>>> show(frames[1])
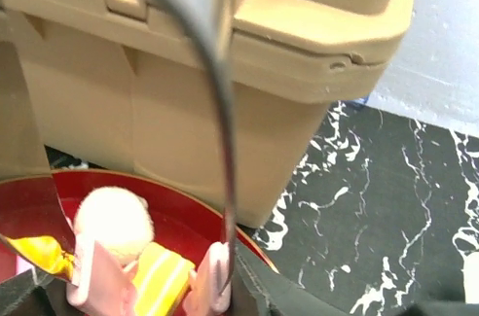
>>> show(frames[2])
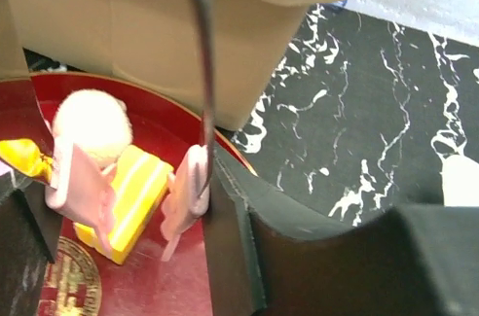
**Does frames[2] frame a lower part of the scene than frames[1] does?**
Yes

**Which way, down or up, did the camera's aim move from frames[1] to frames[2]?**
Down

